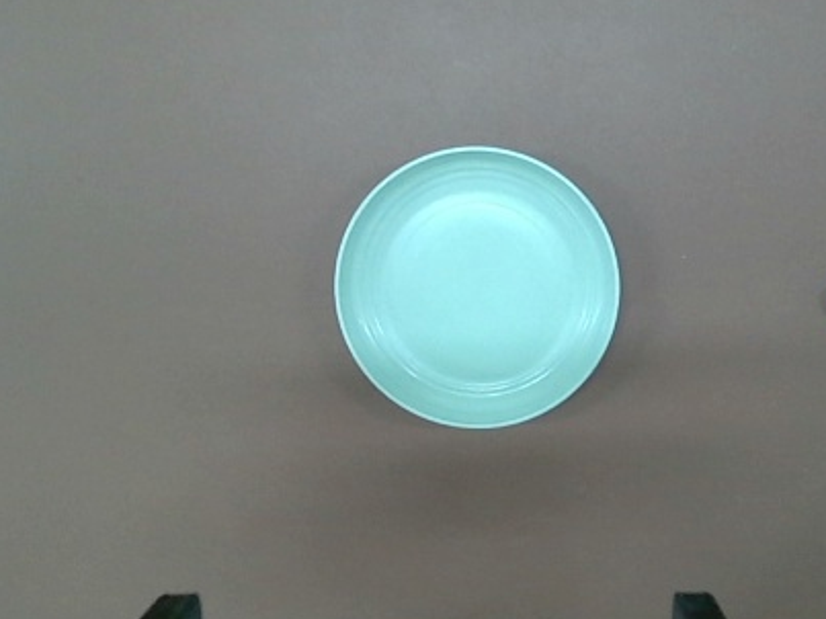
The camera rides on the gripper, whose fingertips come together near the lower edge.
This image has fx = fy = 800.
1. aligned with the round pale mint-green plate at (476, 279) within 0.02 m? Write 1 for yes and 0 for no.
0
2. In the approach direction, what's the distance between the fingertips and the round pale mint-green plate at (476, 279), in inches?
around 16.3 in
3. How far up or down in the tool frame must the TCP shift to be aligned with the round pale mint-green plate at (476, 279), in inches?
1.9 in up
